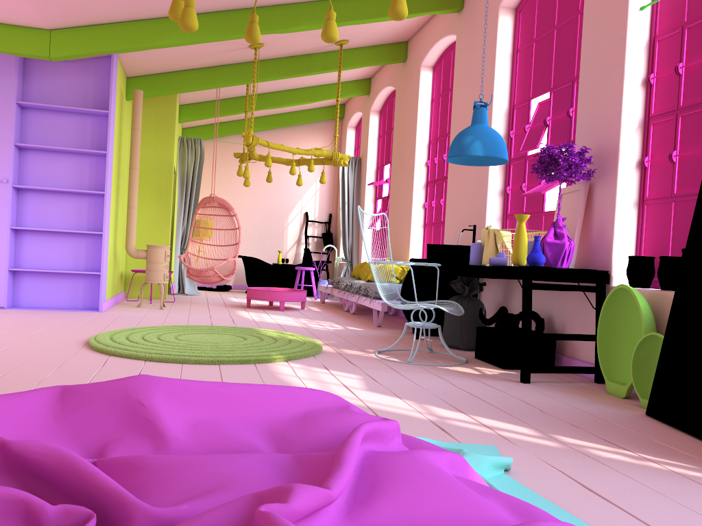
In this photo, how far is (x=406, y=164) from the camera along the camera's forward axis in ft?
29.3

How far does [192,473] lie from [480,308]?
15.1 feet

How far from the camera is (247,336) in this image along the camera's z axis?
17.6ft

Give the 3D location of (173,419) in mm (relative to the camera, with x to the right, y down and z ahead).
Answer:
(-389, 327, 1330)

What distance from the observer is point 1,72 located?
6.75m

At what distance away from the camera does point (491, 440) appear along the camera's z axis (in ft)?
9.17

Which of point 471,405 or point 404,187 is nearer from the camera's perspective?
point 471,405

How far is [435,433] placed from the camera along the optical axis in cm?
286

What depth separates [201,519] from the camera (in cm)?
78

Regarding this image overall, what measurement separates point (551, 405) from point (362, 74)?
27.5 feet

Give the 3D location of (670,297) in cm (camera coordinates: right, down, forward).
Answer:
(202, 17, 384)

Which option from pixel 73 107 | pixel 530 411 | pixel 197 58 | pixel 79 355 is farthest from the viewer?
pixel 197 58

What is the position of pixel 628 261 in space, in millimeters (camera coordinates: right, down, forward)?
(1943, -56, 4249)

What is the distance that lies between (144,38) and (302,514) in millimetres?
6568

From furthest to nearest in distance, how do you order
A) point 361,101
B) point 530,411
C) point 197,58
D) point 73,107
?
1. point 361,101
2. point 197,58
3. point 73,107
4. point 530,411

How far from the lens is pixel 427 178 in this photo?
28.4ft

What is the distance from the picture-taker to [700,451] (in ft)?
9.15

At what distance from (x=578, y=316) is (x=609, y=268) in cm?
50

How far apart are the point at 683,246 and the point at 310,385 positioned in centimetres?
263

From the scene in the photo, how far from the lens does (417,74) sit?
343 inches

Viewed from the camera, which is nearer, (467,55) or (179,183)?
(467,55)

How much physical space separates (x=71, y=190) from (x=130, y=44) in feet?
5.97

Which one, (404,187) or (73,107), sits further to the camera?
(404,187)
